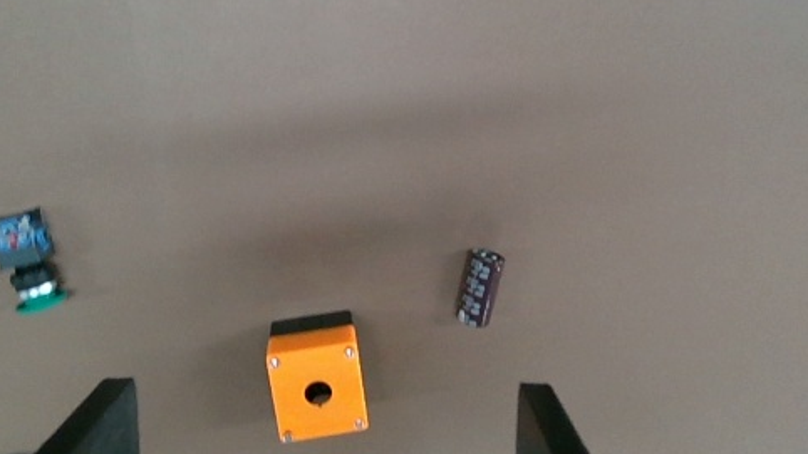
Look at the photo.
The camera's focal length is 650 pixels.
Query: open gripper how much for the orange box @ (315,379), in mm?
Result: 75 mm wide.
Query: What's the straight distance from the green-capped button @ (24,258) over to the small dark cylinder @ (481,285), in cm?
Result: 36.7 cm
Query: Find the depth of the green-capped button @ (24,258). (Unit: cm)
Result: Somewhere near 50.0 cm.
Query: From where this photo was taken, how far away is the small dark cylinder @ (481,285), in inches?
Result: 21.6 in.
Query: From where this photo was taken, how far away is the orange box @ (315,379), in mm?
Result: Somewhere near 513 mm.
